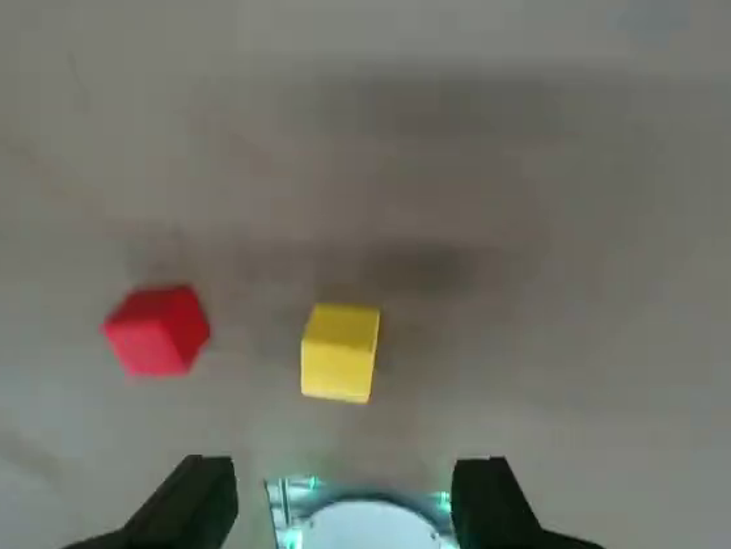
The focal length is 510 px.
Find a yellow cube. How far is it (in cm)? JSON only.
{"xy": [338, 353], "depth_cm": 33.8}
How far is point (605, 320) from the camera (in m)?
0.362
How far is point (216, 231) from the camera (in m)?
0.352
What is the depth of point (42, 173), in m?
0.340
